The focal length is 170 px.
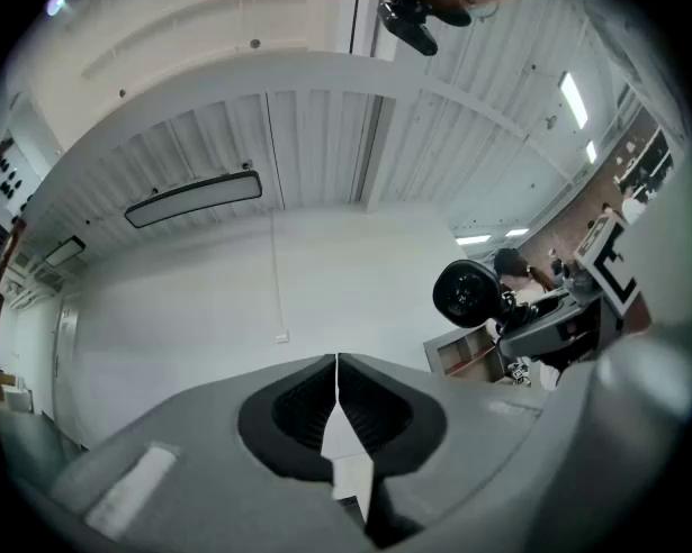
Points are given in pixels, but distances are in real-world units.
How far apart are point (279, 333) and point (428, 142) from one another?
213.7cm

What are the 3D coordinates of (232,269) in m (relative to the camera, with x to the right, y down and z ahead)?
(-0.967, -0.058, 1.281)

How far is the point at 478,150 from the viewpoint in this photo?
1.42 m

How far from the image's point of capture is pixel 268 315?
3.814 ft

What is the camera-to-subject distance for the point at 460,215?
99.80 inches

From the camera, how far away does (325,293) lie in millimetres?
1296

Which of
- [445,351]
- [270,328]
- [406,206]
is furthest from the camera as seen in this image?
[406,206]

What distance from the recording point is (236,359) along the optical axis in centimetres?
99.3

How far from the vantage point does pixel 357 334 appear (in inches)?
46.71

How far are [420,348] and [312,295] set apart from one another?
36.42 inches

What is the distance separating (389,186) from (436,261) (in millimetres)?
960

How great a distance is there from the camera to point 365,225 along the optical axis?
166.8cm

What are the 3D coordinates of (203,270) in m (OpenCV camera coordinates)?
(-1.265, -0.047, 1.235)

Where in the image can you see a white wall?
(207, 300)

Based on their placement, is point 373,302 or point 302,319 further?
point 373,302

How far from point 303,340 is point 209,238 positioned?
1352 millimetres

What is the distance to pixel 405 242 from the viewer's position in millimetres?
1640

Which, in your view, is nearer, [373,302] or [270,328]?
[270,328]
